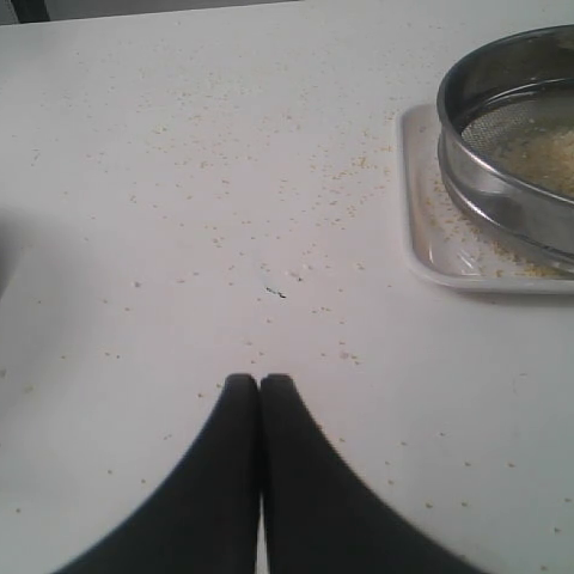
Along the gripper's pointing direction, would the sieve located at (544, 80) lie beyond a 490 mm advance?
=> No
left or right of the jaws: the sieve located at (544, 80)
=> I'd say right.
